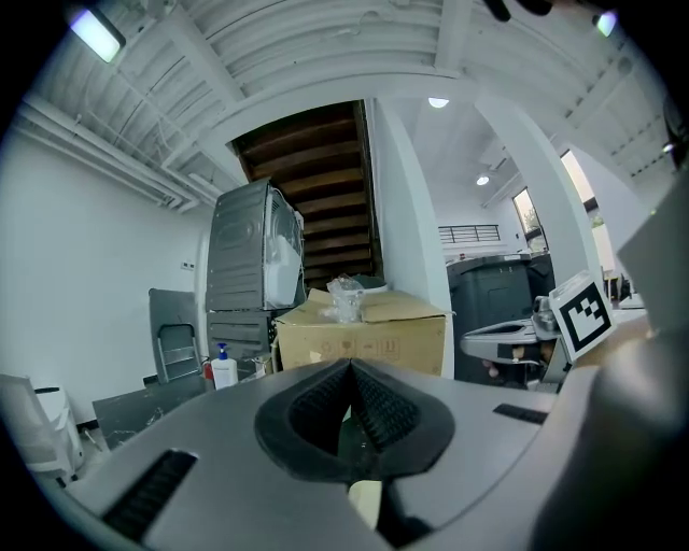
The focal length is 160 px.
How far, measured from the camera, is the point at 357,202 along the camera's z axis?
5.534 ft

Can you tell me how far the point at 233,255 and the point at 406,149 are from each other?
1192 millimetres

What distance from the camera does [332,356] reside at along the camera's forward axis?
1.462 feet

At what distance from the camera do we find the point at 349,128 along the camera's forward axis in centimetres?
118.8

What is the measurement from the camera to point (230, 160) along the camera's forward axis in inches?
50.34

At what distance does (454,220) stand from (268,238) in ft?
21.48

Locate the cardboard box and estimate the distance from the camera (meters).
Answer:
[364, 336], 0.430 meters

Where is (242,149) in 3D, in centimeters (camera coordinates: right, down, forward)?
(-108.8, -133.9, 127.0)

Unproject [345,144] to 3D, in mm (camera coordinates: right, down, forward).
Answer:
(-16, -1290, 1333)

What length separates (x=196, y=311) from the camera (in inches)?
72.27

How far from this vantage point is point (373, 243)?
205.9 cm

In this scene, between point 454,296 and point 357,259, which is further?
point 357,259

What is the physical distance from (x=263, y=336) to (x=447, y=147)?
4797 millimetres

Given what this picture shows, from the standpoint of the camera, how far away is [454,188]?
4272 mm

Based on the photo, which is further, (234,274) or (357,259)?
(357,259)

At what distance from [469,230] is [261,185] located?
279.11 inches

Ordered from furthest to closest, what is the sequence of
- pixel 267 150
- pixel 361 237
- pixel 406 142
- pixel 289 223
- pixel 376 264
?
pixel 376 264, pixel 361 237, pixel 267 150, pixel 289 223, pixel 406 142

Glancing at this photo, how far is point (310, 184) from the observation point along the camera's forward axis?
5.172 ft
